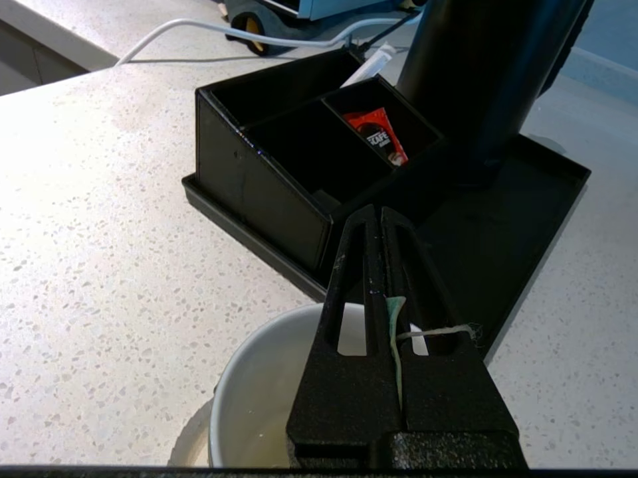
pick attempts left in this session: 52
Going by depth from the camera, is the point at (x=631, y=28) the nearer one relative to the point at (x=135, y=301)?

no

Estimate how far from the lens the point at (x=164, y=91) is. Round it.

45 cm

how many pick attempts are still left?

52 pick attempts

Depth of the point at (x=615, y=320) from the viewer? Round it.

33 cm

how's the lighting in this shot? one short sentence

The countertop on the left is brightly lit, while the black objects look dark with little detail.

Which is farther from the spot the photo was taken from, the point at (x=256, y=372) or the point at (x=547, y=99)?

the point at (x=547, y=99)

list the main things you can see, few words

black organiser, red packet, white bowl or cup, black cylinder, white cable, gripper

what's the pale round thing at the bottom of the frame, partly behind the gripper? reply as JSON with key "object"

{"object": "white cup or bowl"}

